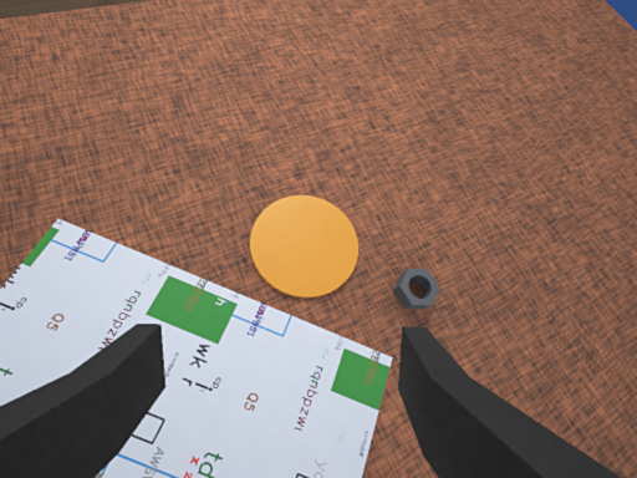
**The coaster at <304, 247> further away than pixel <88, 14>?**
No

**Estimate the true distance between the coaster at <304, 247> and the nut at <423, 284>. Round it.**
Just about 0.11 m.

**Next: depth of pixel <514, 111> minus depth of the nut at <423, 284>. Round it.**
About 0.12 m.

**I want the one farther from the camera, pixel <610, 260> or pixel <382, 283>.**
I think pixel <610, 260>.

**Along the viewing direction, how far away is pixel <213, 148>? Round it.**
Estimated at 0.33 m.

